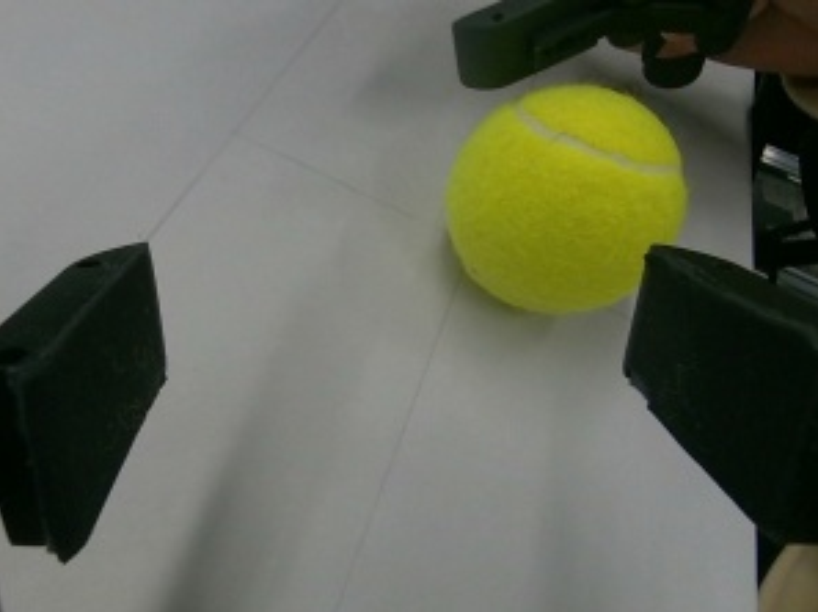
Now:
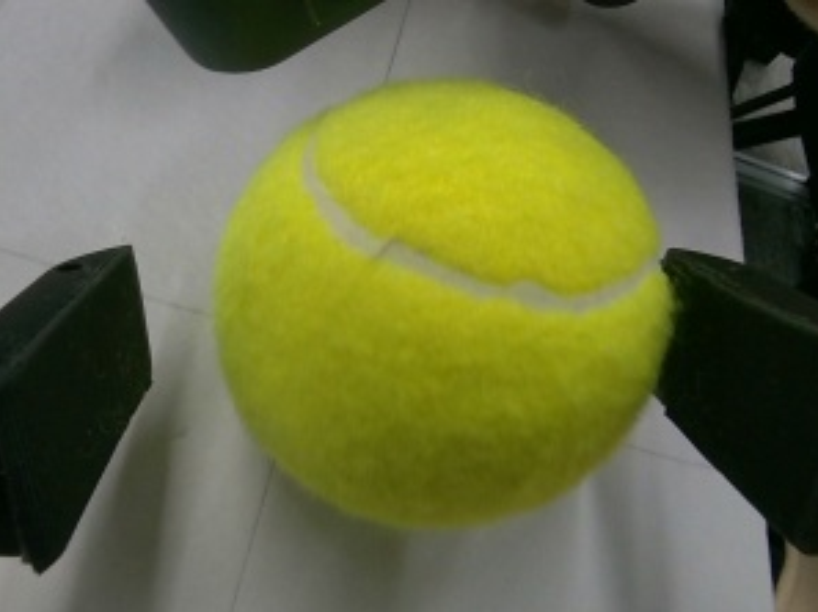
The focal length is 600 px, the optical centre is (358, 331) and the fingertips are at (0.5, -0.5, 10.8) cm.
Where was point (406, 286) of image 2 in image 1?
[566, 150]
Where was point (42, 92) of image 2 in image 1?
[329, 95]
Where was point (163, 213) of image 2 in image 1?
[393, 165]
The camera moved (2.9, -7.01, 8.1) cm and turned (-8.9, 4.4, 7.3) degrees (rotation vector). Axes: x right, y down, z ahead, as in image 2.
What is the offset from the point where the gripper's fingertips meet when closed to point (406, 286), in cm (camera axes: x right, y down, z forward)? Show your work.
In image 1: (566, 150)
Lens distortion: small
Corrected for the turn = (566, 150) rotated by (8.9, -4.4, -7.3) degrees = (496, 24)
Shift in y = 24 - 286 = -262 px
Pixels from centre = 24 - 331 = -307 px
Depth = (focal length * move down - pixels from centre * move ahead) / shift = (600 * (-7.01) - (-307) * 8.1) / (-262) = (-4206 - (-2486.7)) / (-262) = -1719.3 / (-262) = 6.6 cm
Right of the camera = (x - centre x) * depth / focal length = (406 - 358) * 6.6 / 600 = 0.5 cm
Down from the camera = (y - centre y) * depth / focal length = (286 - 331) * 6.6 / 600 = -0.5 cm
From the fingertips = (right, down, depth) - fingertips = (0.5, -0.5, 6.6) - (0.5, -0.5, 10.8) = (0.0, 0.0, -4.2) cm
Between the fingers? maybe
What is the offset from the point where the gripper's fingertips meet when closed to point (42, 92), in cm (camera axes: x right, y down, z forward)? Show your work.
In image 1: (329, 95)
Lens distortion: small
Corrected for the turn = (329, 95) rotated by (8.9, -4.4, -7.3) degrees = (240, -14)
Shift in x = 240 - 42 = 198 px
Pixels from centre = 240 - 358 = -118 px
Depth = (focal length * move right - pixels from centre * move ahead) / shift = (600 * 2.9 - (-118) * 8.1) / 198 = (1740 - (-955.8)) / 198 = 2695.8 / 198 = 13.6 cm
Right of the camera = (x - centre x) * depth / focal length = (42 - 358) * 13.6 / 600 = -7.2 cm
Down from the camera = (y - centre y) * depth / focal length = (92 - 331) * 13.6 / 600 = -5.4 cm
From the fingertips = (right, down, depth) - fingertips = (-7.2, -5.4, 13.6) - (0.5, -0.5, 10.8) = (-7.7, -4.9, 2.8) cm
Between the fingers? no
